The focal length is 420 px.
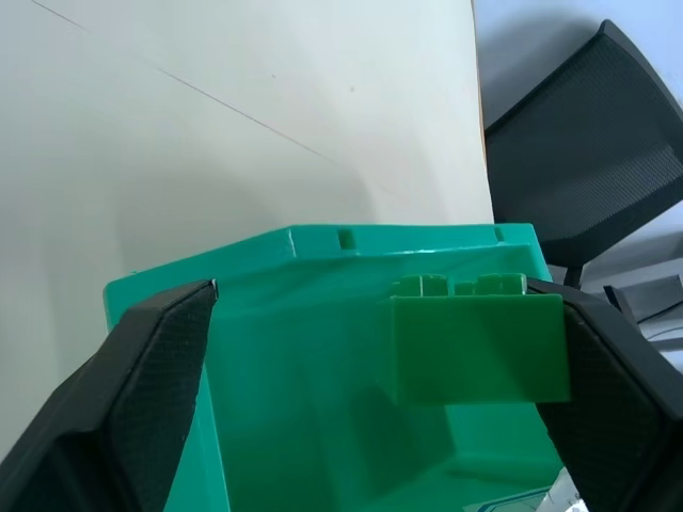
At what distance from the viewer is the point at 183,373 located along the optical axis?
8.0 centimetres

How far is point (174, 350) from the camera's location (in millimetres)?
75

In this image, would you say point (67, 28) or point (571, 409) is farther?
point (67, 28)

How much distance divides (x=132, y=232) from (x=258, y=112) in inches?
4.34

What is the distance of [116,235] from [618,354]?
17.8cm

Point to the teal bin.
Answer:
[321, 245]

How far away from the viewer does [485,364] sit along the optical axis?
0.257 ft

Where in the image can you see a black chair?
(587, 160)

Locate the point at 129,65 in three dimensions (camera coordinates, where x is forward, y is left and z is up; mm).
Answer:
(205, 101, 94)

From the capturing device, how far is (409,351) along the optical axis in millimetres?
81

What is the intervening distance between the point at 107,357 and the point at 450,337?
59 mm

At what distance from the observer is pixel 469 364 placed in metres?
0.079

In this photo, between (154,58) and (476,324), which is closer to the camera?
(476,324)

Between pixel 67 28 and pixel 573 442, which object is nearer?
pixel 573 442

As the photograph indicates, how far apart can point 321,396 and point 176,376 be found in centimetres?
13.8

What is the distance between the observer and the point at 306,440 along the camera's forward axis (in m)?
0.189

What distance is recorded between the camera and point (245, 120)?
24.3cm

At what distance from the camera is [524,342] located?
7.8cm

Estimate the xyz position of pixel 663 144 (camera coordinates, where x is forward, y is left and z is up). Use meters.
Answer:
(0.774, -0.610, 0.207)
